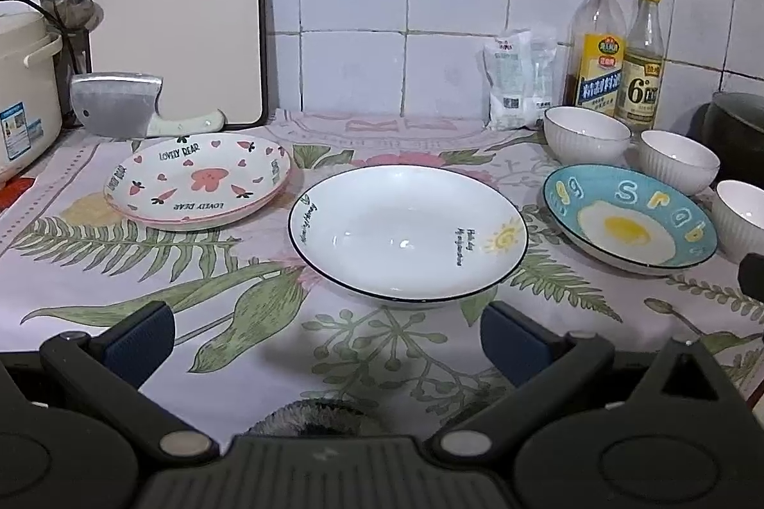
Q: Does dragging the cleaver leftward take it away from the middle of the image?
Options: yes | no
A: yes
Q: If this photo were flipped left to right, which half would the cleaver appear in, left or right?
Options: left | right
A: right
